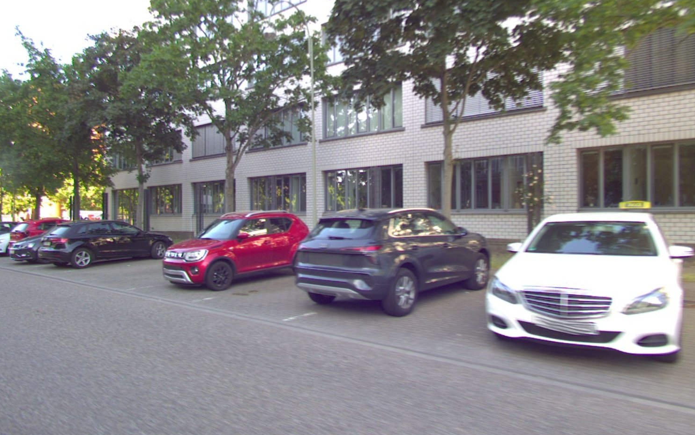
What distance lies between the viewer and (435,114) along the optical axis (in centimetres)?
1912

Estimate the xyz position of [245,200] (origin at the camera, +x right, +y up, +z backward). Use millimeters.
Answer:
(-5806, 928, -26235)

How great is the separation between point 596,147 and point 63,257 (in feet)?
56.0

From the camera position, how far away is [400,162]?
19915mm

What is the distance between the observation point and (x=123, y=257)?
1515 cm

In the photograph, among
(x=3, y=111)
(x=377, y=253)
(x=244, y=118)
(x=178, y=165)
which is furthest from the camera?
(x=178, y=165)

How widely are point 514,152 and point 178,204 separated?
22768 millimetres

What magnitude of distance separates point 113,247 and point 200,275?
24.3 ft

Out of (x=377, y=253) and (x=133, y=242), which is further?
(x=133, y=242)

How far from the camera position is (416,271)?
24.0 feet

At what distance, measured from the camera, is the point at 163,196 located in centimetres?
3199

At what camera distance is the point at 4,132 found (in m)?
22.7

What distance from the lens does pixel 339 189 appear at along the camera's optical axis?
2273cm

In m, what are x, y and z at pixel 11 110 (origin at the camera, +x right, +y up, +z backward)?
(-16.44, 5.06, -21.96)

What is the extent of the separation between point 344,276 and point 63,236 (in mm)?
11112

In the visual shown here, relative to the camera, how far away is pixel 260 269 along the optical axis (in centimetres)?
1043

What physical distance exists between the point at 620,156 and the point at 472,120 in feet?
19.2

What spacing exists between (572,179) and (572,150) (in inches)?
35.6

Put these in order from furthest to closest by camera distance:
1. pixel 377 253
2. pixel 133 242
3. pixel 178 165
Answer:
pixel 178 165 > pixel 133 242 > pixel 377 253

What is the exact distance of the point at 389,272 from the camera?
6.68 m

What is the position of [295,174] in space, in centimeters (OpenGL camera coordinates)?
(-268, 216, -2408)

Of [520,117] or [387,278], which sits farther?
[520,117]

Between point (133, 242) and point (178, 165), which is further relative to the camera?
point (178, 165)
